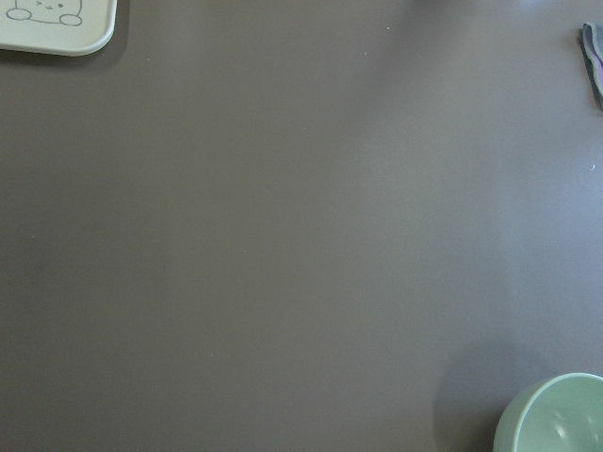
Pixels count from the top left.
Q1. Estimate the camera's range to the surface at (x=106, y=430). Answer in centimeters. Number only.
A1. 30.2

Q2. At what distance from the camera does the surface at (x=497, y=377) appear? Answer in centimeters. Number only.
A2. 37.7

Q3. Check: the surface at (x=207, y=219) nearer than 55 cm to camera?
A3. yep

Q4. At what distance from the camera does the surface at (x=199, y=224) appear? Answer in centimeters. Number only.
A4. 35.7

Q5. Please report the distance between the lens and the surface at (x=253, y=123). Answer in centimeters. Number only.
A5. 39.3

